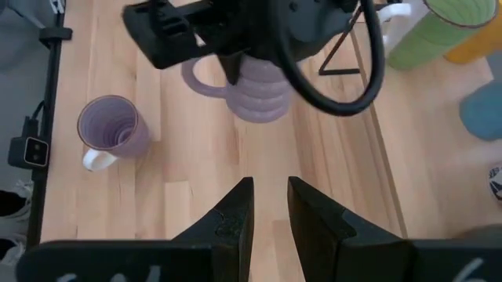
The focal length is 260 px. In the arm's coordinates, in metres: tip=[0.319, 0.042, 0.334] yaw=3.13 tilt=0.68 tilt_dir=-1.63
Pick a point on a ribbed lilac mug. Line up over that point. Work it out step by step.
Ribbed lilac mug: at (255, 90)
Spot straight below the gripper: (246, 217)
Offset right in the picture ≈ 0.003 m
Offset up in the picture ≈ 0.127 m
Picture right, in the arm's axes = (cos(yaw), sin(yaw)) = (cos(3.13), sin(3.13)) = (-1.000, 0.012)
Picture up, in the arm's axes = (-sin(yaw), cos(yaw)) = (-0.012, -1.000)
Move = offset right × picture right + offset up × picture up = 0.003 × (-1.000, 0.012) + 0.127 × (-0.012, -1.000) = (-0.005, -0.127) m
Target = tip + move = (0.319, 0.042) + (-0.005, -0.127) = (0.314, -0.085) m
Length of the move = √((-0.005)² + (-0.127)²) = 0.127 m
Already lined up (within 0.02 m)? 0.127 ≥ 0.02, so no
